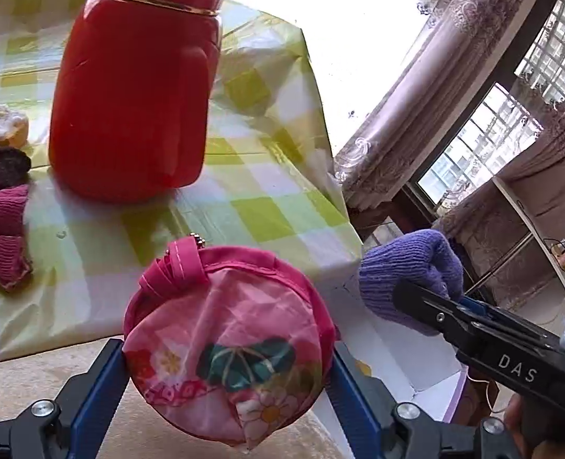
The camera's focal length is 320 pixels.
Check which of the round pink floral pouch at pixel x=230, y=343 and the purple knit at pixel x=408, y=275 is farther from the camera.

the purple knit

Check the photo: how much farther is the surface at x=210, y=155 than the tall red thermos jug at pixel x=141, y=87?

0.180 m

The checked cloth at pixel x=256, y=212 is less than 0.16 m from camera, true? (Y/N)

N

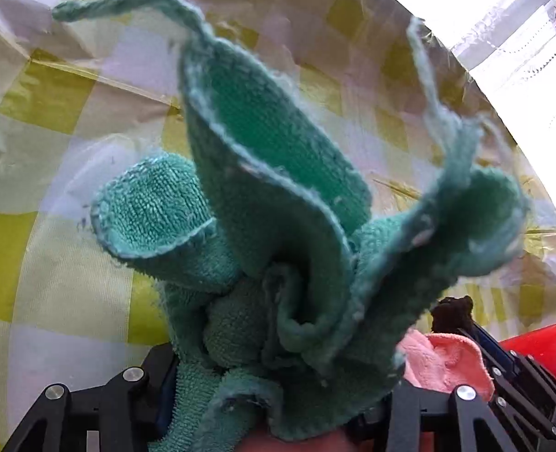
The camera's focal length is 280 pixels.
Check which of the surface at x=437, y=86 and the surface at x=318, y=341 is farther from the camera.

the surface at x=437, y=86

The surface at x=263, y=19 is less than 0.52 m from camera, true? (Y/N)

Y

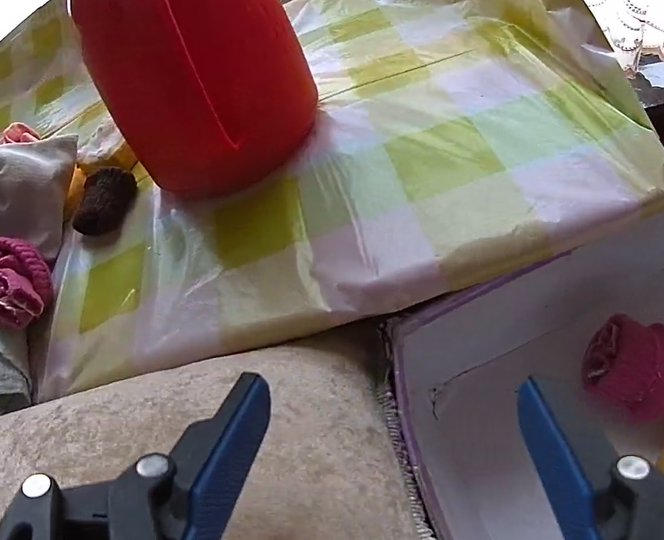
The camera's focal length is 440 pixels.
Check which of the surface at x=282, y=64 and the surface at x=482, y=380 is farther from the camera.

the surface at x=482, y=380

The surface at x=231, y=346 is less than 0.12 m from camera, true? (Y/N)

N

